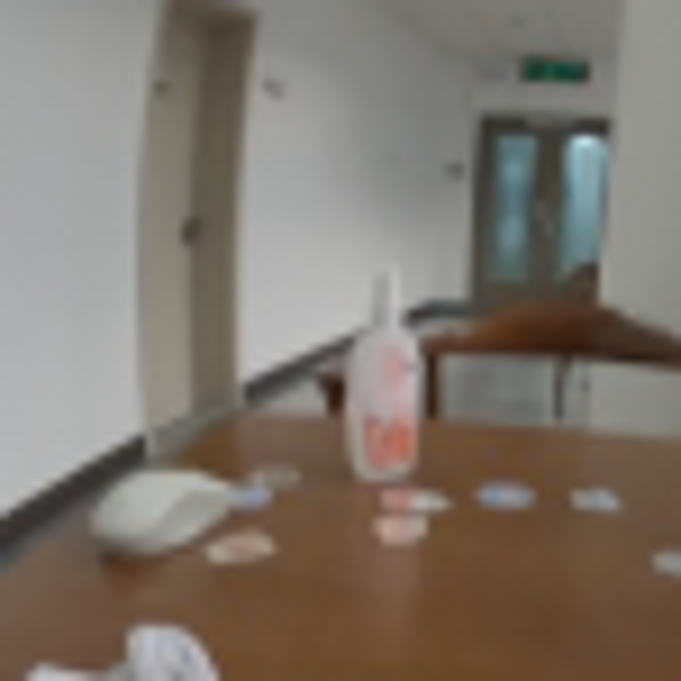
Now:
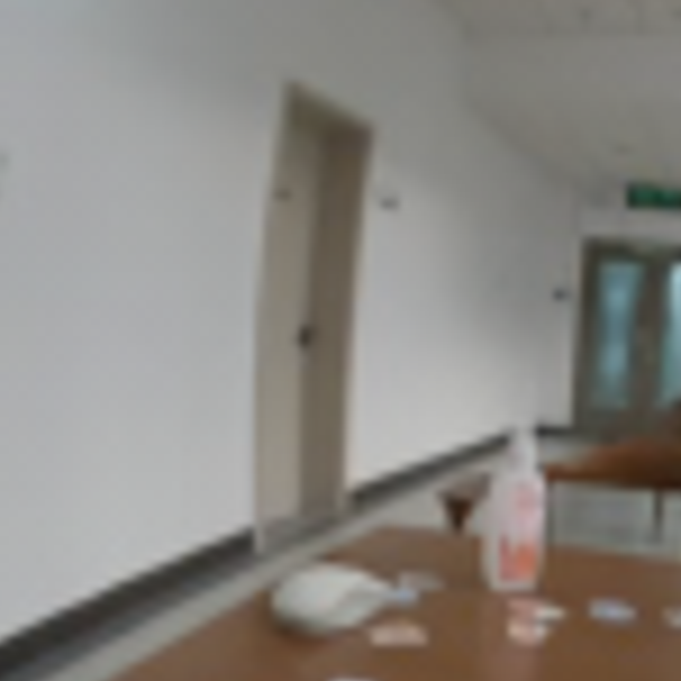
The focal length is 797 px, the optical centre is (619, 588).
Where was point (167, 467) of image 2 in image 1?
[52, 382]
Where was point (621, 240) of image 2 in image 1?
[517, 114]
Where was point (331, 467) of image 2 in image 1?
[222, 363]
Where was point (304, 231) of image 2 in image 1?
[186, 124]
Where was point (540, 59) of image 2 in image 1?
out of view
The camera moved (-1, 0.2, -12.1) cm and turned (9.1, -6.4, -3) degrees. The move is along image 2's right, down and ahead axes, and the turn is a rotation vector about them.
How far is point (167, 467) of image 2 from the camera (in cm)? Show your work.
In image 1: (52, 382)
Lens distortion: too large to triangulate
Estimated depth ~ 252.6 cm
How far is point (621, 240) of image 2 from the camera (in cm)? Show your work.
In image 1: (517, 114)
Lens distortion: too large to triangulate
Estimated depth ~ 700.9 cm
